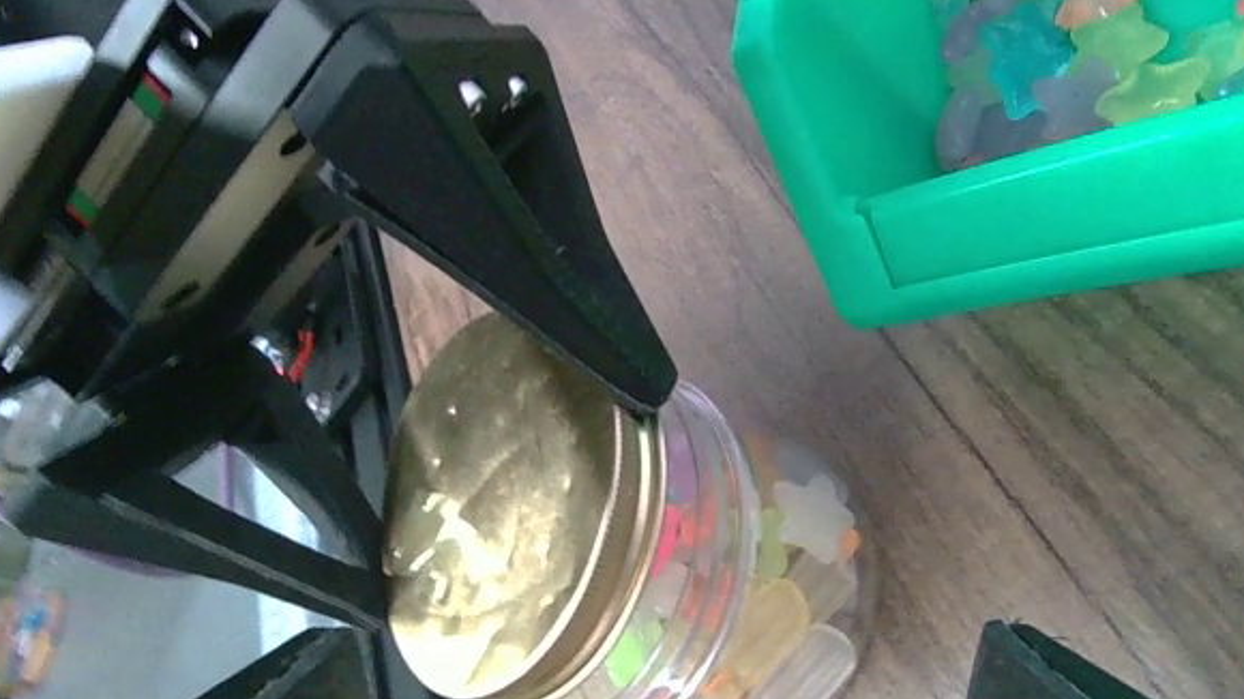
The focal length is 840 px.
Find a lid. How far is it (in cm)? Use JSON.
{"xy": [526, 481], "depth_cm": 16.5}
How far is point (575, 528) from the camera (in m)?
0.150
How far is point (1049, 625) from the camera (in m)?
0.169
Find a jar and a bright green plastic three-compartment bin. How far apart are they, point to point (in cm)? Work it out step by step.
Jar: pixel (612, 577), depth ≈ 14.8 cm
Bright green plastic three-compartment bin: pixel (1223, 183), depth ≈ 13.8 cm
Difference across the image ≈ 12.3 cm
Depth difference = 14.8 - 13.8 = 1.0 cm
Straight-line distance = sqrt(difference across the image^2 + depth difference^2) = sqrt(12.3^2 + 1.0^2) = 12.3 cm
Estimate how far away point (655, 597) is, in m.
0.152
